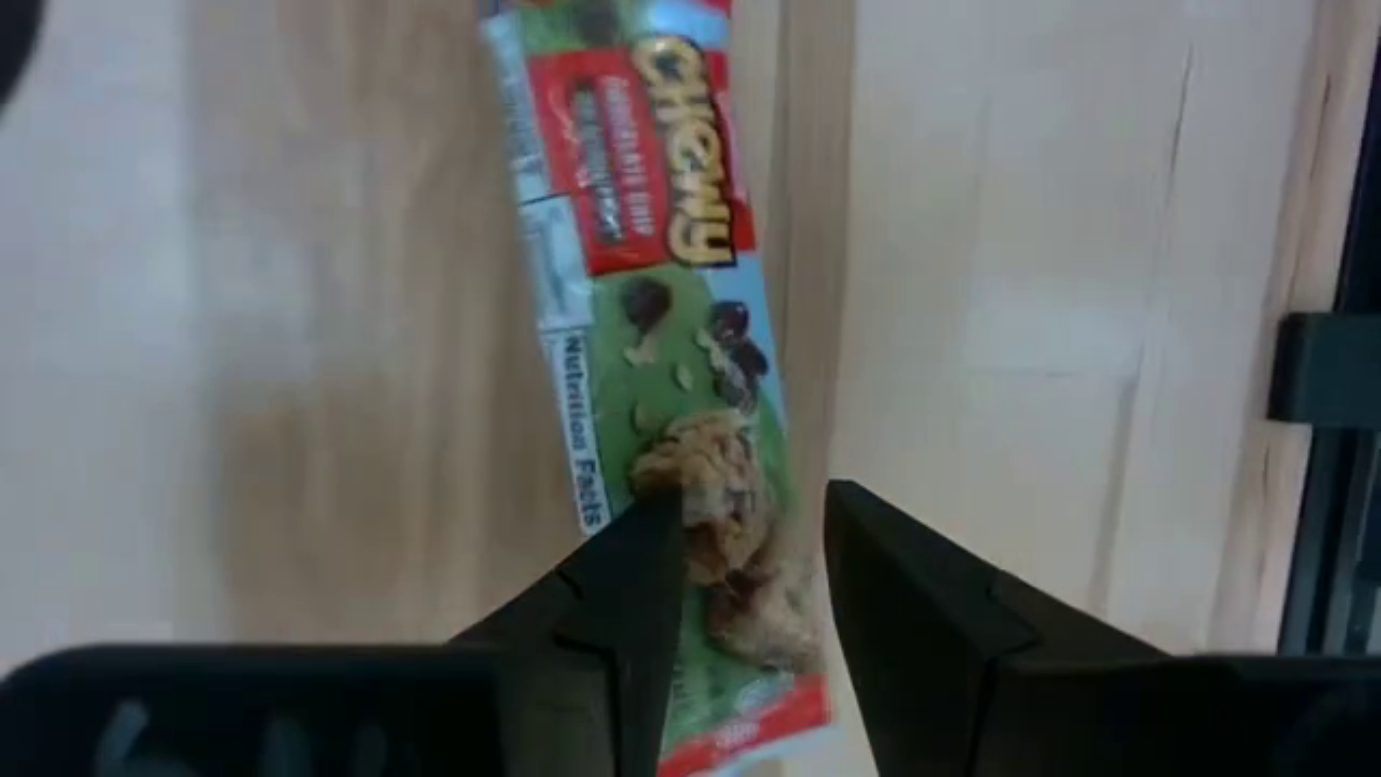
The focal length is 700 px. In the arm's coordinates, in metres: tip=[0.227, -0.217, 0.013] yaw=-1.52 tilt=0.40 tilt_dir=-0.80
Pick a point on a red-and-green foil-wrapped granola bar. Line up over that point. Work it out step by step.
Red-and-green foil-wrapped granola bar: at (657, 411)
Going straight down, the gripper lands at: (760, 517)
Error right in the image ≈ -0.016 m
Error up in the image ≈ 0.017 m
Image right, in the arm's axes = (cos(yaw), sin(yaw)) = (cos(-1.52), sin(-1.52)) = (0.051, -0.999)
Image up, in the arm's axes = (-sin(yaw), cos(yaw)) = (0.999, 0.051)
Move = error right * image right + error up * image up = -0.016 * (0.051, -0.999) + 0.017 * (0.999, 0.051) = (0.016, 0.017) m
Goal = tip + move = (0.227, -0.217) + (0.016, 0.017) = (0.243, -0.200) m
Length of the move = sqrt(0.016^2 + 0.017^2) = 0.023 m
Lined up to begin with (within 0.02 m)? 0.023 >= 0.02, so no
